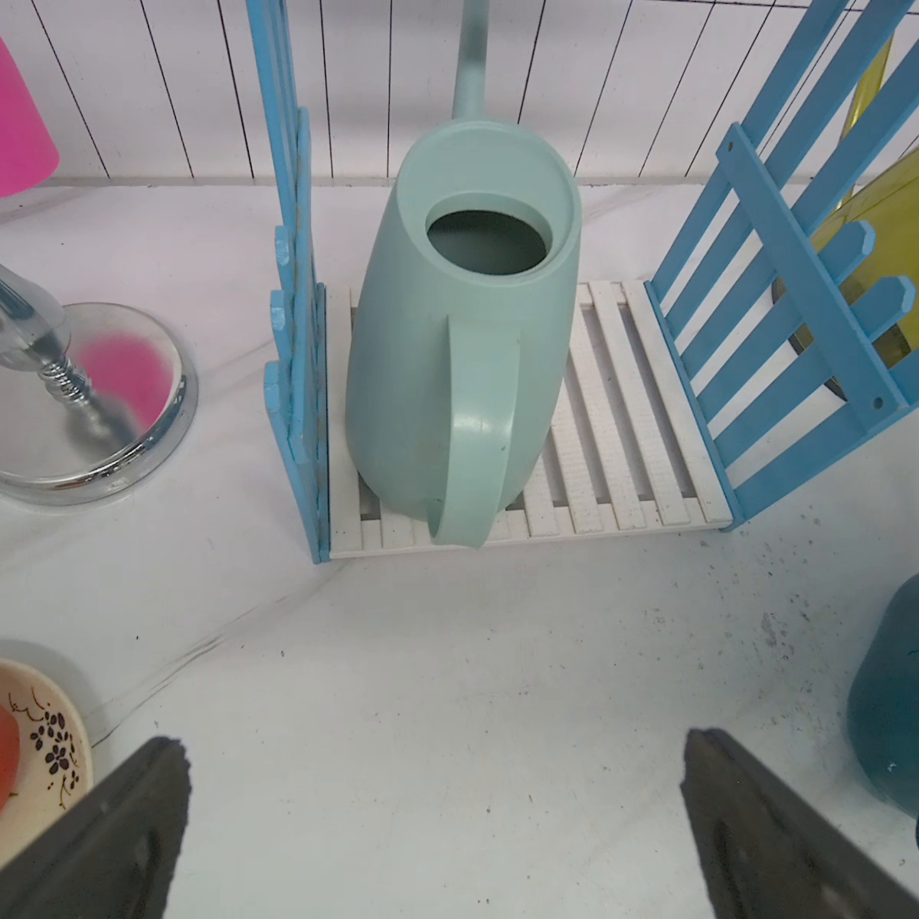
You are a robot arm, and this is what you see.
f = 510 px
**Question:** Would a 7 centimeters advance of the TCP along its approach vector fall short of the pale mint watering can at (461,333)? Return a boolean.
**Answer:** true

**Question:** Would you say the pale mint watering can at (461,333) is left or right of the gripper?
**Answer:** Looks like right.

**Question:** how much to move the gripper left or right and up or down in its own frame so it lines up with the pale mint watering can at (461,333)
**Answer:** Shift 2.0 centimeters to the right and 3.8 centimeters up.

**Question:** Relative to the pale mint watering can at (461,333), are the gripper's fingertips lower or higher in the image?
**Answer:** In the image, the gripper's fingertips appear lower than the pale mint watering can at (461,333).

